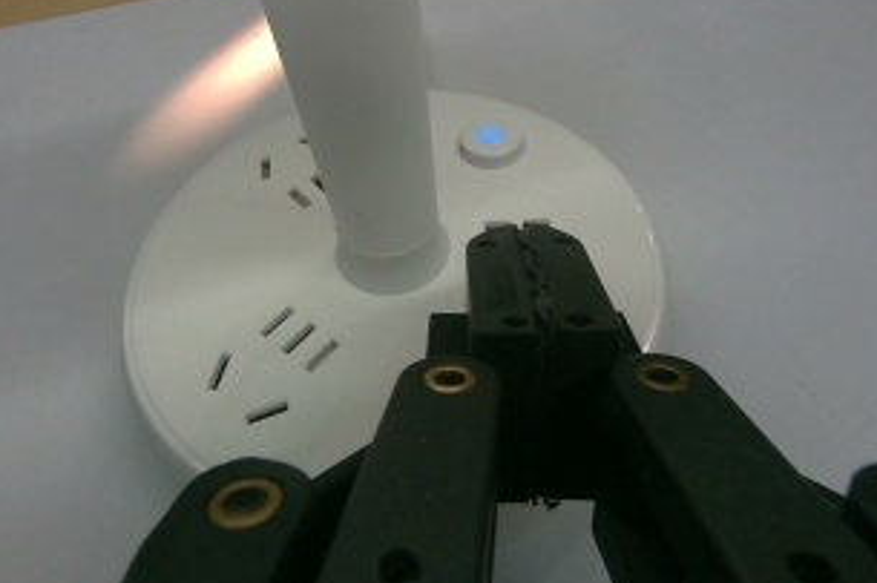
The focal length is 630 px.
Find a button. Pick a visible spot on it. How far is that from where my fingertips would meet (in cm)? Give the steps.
Where the fingertips would meet: at (513, 300), depth: about 11.4 cm
Button: at (493, 142), depth: about 15.3 cm
Ahead = object depth - fingertip depth = 15.3 - 11.4 = 3.9 cm
Right of the fingertips: about -0.2 cm
Down from the fingertips: about -3.6 cm
Straight-line distance = sqrt(ahead^2 + right^2 + down^2) = sqrt(3.9^2 + (-0.2)^2 + (-3.6)^2) = 5.3 cm
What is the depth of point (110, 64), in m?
0.24
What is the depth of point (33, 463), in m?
0.14
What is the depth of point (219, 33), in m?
0.24
